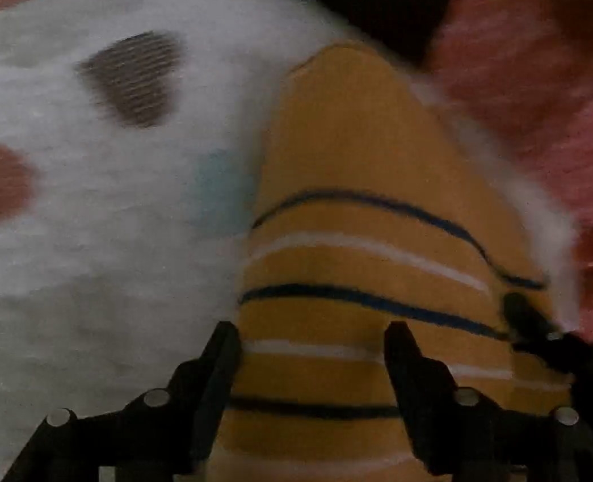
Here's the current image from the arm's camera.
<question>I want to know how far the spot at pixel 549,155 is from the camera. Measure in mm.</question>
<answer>417</answer>
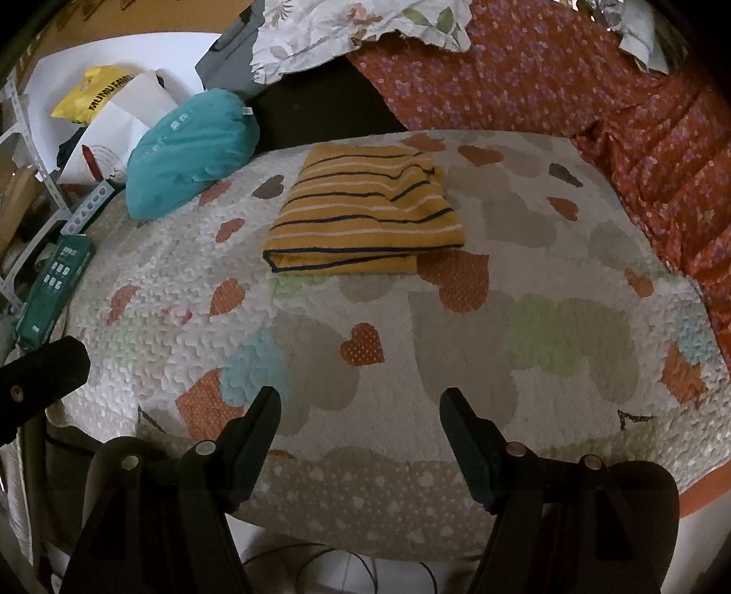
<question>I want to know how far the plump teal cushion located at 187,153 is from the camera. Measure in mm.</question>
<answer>486</answer>
